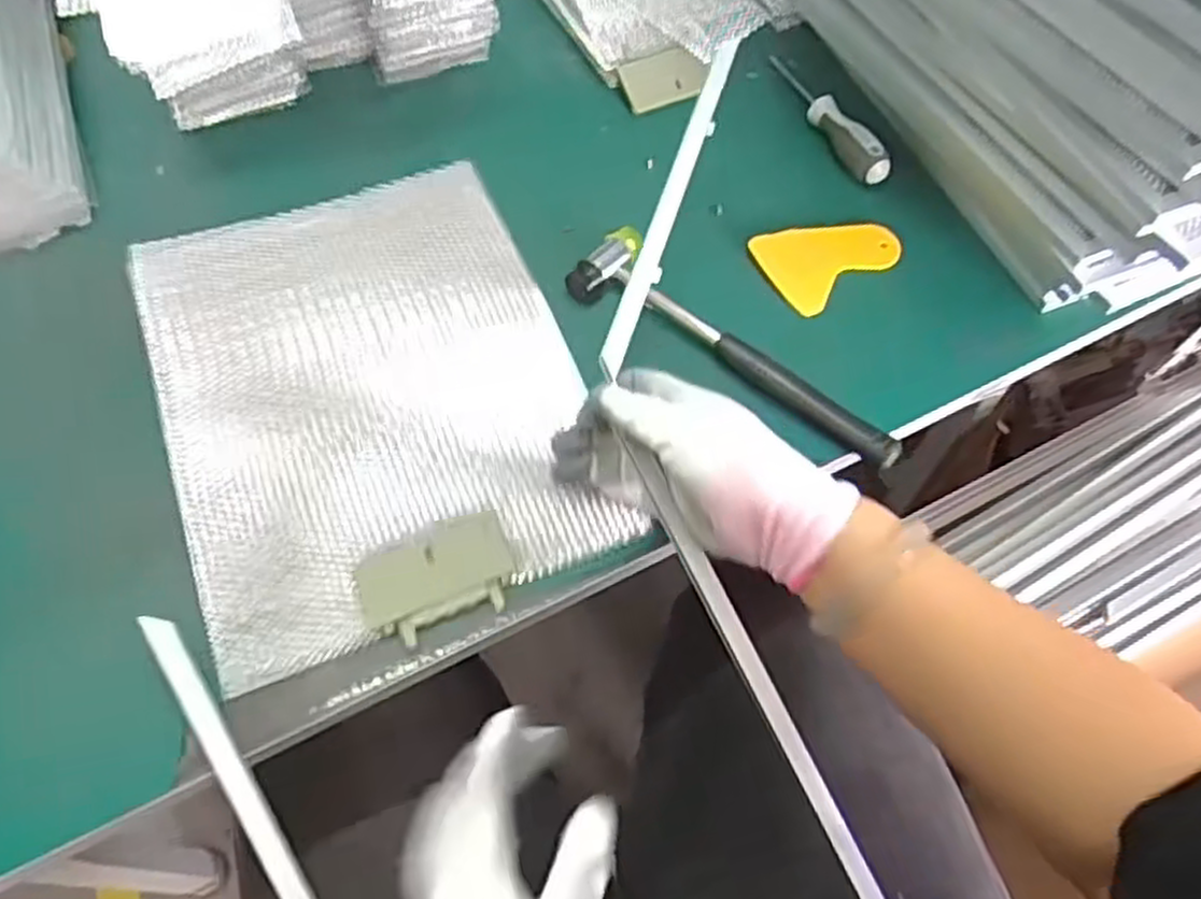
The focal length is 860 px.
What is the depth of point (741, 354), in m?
0.555
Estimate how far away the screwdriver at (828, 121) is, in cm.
67.1
